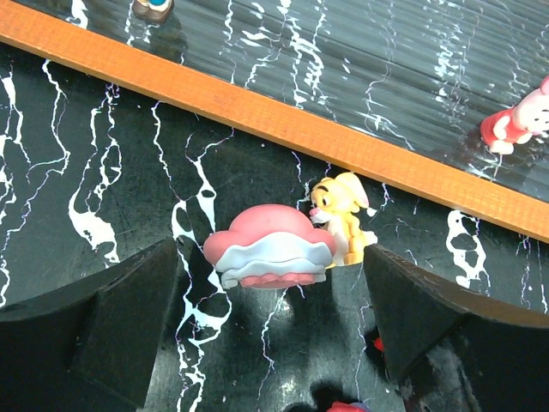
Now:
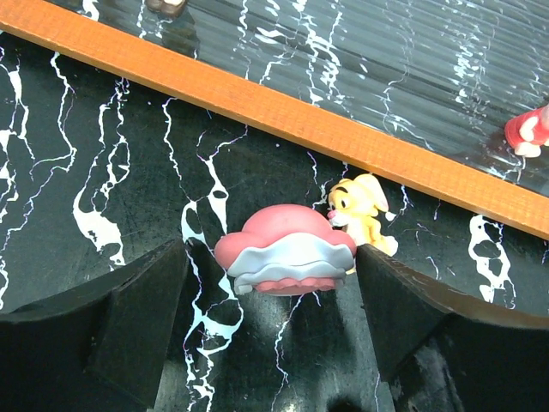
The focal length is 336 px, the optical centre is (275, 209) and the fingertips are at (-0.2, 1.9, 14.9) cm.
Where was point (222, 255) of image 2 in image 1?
[210, 252]
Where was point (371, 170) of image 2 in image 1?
[352, 169]
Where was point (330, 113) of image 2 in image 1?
[312, 115]
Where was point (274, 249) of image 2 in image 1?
[257, 247]
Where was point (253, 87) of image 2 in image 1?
[237, 91]
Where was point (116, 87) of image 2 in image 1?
[106, 92]
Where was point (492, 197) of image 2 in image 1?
[467, 194]
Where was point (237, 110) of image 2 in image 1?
[222, 113]
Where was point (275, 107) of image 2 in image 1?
[259, 110]
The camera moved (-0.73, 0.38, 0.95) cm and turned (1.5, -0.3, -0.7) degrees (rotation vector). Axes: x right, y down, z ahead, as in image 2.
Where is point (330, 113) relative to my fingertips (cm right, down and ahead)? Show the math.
In image 1: (312, 115)
Lens distortion: small, but the parallax is too slight for a reliable depth
Depth by eye ~ 17.2 cm
Right of the camera = (x - centre x) * depth / focal length = (330 - 275) * 17.2 / 336 = 2.8 cm
Down from the camera = (y - centre y) * depth / focal length = (113 - 209) * 17.2 / 336 = -4.9 cm
Offset = (right, down, depth) - fingertips = (2.8, -4.9, 17.2) - (-0.2, 1.9, 14.9) = (3.0, -6.8, 2.3) cm
Between the fingers? no
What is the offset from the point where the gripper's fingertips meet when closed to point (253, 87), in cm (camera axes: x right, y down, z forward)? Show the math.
In image 1: (237, 91)
Lens distortion: small
Corrected for the turn = (237, 91) rotated by (-1.5, 0.3, 0.7) degrees = (240, 100)
Shift in x = 240 - 253 = -13 px
Pixels from centre = 240 - 275 = -35 px
Depth = (focal length * move right - pixels from centre * move ahead) / shift = (336 * (-0.73) - (-35) * 0.95) / (-13) = (-245.28 - (-33.25)) / (-13) = -212.03 / (-13) = 16.3 cm
Right of the camera = (x - centre x) * depth / focal length = (253 - 275) * 16.3 / 336 = -1.1 cm
Down from the camera = (y - centre y) * depth / focal length = (87 - 209) * 16.3 / 336 = -5.9 cm
Offset = (right, down, depth) - fingertips = (-1.1, -5.9, 16.3) - (-0.2, 1.9, 14.9) = (-0.9, -7.8, 1.4) cm
Between the fingers? no
